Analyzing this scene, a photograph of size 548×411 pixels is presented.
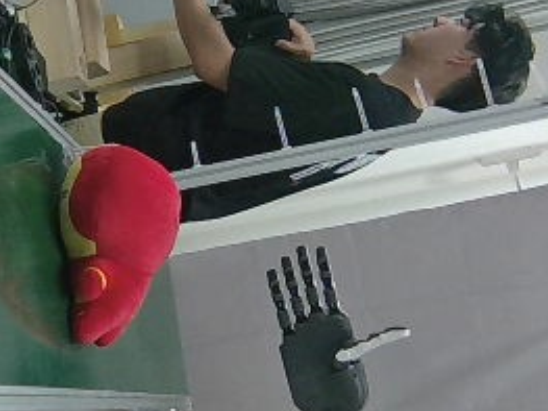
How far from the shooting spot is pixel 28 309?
2.442 ft

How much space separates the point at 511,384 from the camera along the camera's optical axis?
1.700 meters

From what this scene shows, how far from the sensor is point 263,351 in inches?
68.07

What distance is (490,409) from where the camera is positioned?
1696mm

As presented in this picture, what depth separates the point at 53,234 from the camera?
0.868 metres

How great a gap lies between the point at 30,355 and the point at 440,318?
1116 millimetres

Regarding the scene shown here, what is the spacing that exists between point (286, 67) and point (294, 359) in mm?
774

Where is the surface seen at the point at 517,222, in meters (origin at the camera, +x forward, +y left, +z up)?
(1.750, -0.418, -0.031)

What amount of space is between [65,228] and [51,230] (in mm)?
34

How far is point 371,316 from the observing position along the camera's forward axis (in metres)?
1.746

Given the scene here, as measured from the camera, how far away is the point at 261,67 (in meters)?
1.986

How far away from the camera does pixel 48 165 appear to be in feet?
2.945

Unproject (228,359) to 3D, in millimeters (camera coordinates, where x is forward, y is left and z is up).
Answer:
(1731, 83, -279)

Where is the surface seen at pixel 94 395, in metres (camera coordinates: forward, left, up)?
(0.907, 0.172, -0.183)

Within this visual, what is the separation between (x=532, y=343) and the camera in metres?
1.710
